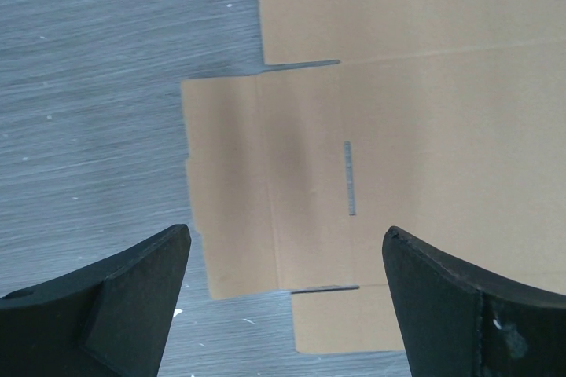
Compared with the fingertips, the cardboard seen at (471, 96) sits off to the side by 14.3 cm to the right.
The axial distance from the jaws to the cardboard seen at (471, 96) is 14.1 cm.
